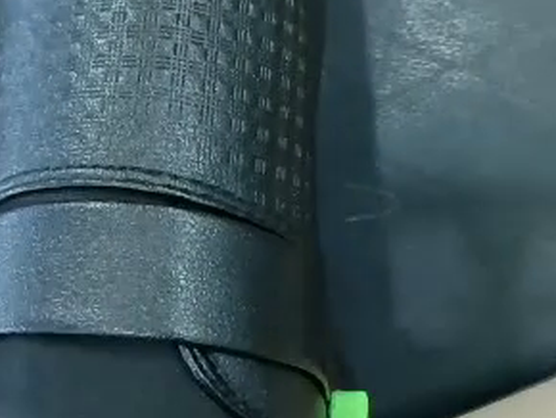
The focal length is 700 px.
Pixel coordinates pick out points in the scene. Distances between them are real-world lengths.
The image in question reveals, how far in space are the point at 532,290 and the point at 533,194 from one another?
3.2cm

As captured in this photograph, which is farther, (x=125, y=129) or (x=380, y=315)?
(x=380, y=315)

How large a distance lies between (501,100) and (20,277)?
0.168 meters

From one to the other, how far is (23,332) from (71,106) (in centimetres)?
3.9

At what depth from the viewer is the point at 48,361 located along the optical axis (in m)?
0.100

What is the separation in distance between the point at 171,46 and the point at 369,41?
12.2cm

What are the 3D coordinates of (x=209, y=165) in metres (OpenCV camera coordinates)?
(-0.011, -0.007, 0.115)

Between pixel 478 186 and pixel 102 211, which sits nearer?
pixel 102 211

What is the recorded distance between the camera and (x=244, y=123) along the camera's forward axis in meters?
0.120

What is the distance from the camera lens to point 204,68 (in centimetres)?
11.9

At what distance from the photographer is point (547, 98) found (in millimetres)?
216

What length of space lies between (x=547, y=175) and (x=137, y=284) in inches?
6.31

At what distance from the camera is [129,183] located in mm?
110

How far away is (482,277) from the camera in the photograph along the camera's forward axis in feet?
0.745

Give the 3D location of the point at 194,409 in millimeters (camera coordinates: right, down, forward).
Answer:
(-13, 30, 102)

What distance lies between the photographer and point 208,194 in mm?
113

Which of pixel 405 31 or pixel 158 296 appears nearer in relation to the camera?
pixel 158 296

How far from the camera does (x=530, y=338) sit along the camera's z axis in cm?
22.4

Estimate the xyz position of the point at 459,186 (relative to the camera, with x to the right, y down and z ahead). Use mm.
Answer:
(60, -8, 226)

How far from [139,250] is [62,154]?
0.071ft

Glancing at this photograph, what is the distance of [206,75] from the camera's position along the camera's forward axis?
4.67 inches
